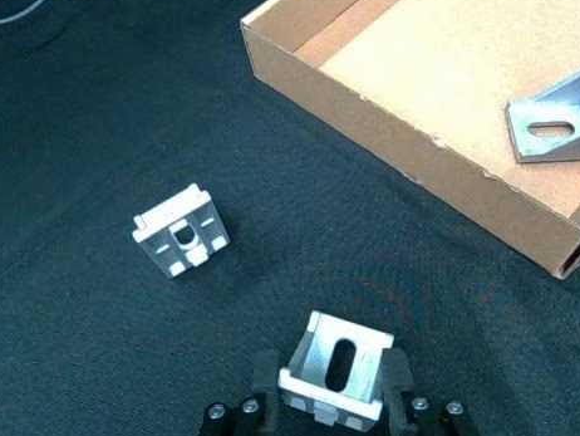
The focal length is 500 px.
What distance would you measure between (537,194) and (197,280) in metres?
0.17

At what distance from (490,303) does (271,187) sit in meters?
0.12

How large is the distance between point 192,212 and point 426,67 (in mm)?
165

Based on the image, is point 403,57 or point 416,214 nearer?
point 416,214

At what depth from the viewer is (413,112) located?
0.877 feet

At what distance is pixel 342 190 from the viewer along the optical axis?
250 mm

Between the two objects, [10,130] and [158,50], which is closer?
[10,130]

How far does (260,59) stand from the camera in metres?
0.28

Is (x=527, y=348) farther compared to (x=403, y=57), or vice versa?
(x=403, y=57)

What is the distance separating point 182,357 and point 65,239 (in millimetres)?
92

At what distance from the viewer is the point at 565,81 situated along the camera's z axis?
238mm

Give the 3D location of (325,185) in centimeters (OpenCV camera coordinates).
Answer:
(1.8, -1.7, 25.2)

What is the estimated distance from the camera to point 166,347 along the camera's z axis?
0.22 meters

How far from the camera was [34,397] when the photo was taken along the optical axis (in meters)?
0.21

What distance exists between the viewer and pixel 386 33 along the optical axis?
0.987ft

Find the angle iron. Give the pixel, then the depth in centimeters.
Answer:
[182,231], 22.1 centimeters

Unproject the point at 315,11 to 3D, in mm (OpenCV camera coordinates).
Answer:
(16, -124, 294)

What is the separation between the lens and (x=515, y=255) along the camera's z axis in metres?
0.22
